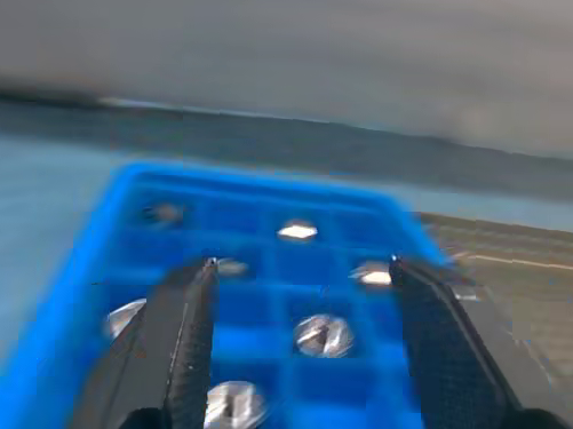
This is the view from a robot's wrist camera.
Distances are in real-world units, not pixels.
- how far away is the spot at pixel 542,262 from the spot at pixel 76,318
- 43.3 cm
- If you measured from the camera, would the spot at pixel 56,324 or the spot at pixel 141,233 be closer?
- the spot at pixel 56,324
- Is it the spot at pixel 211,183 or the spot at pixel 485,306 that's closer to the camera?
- the spot at pixel 485,306
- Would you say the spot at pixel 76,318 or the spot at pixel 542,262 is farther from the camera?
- the spot at pixel 542,262
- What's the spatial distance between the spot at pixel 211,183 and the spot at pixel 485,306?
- 29.8 cm
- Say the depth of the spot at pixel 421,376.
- 8.6 cm
